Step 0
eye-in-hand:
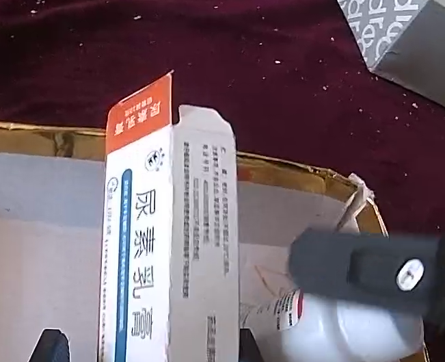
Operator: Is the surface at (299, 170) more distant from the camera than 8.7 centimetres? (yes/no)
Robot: yes
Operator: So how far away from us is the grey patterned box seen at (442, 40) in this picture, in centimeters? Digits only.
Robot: 30.7
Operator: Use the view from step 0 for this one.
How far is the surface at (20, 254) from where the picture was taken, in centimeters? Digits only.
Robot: 13.0
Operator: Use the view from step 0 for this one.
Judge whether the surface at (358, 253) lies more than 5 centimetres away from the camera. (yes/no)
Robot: yes
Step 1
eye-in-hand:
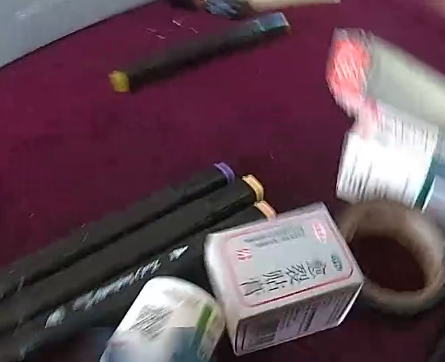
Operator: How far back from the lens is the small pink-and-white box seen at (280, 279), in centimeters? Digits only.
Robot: 12.0
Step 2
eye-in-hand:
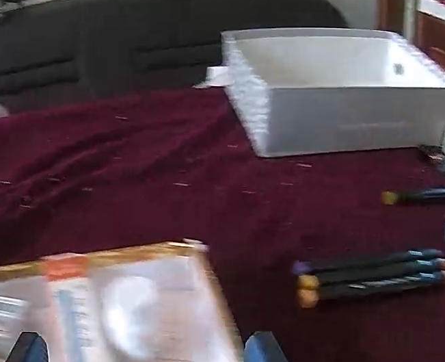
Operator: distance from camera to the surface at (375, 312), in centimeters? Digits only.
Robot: 29.7
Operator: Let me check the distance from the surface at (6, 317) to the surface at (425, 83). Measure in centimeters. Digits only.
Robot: 58.9
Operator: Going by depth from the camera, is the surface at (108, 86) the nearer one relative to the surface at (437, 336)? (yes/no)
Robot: no
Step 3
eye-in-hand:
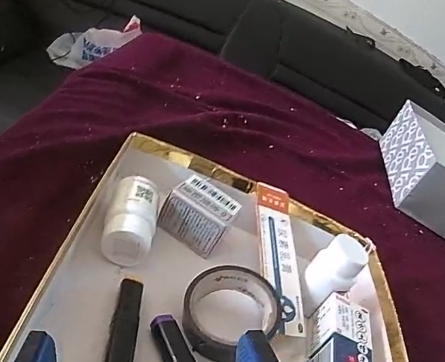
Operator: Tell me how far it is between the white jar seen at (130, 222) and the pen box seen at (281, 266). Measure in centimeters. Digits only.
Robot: 10.9
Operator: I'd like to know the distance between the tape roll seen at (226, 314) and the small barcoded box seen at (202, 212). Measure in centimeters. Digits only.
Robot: 7.0
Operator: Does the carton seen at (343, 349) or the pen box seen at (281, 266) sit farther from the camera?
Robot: pen box
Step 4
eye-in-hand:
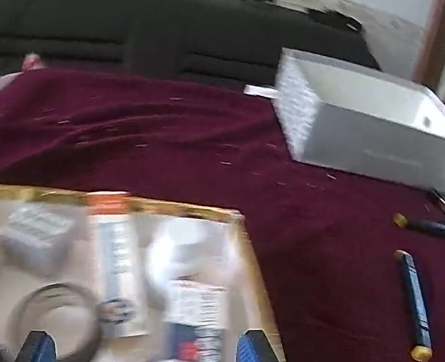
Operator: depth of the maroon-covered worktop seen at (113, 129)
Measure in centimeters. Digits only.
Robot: 50.7
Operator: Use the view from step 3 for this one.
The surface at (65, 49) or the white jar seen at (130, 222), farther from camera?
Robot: surface at (65, 49)
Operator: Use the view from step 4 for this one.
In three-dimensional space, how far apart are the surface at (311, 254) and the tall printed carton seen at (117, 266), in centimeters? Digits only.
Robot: 19.3
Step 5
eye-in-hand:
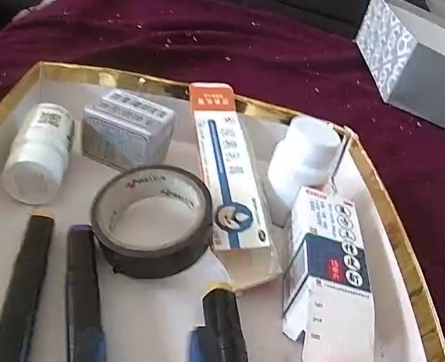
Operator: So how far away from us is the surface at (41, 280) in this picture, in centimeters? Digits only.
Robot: 16.0
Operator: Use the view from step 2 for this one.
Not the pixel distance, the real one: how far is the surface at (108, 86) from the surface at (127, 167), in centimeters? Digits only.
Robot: 97.4
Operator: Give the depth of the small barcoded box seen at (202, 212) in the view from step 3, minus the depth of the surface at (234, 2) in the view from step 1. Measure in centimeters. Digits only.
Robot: -4.3
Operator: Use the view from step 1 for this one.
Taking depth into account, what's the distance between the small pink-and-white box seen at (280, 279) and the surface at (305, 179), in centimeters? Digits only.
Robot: 7.6
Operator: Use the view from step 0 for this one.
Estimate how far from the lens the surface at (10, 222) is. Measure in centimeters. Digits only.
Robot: 13.5
